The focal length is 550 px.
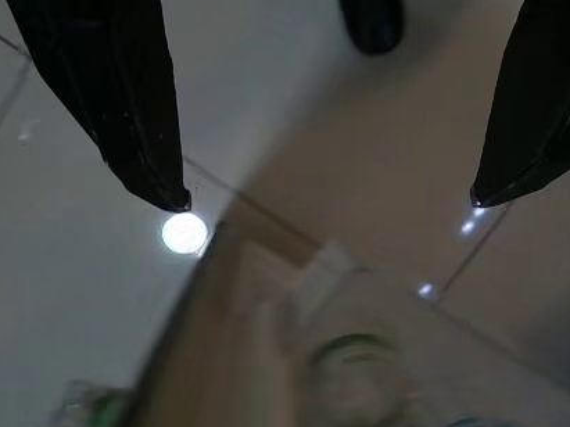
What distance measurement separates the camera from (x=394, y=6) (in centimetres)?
62.6

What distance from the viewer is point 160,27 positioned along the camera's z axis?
8.8 cm

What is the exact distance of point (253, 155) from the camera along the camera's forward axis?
678mm

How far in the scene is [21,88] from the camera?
2.126 feet

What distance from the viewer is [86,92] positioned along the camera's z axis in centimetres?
7.7

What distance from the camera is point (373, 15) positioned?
24.59 inches
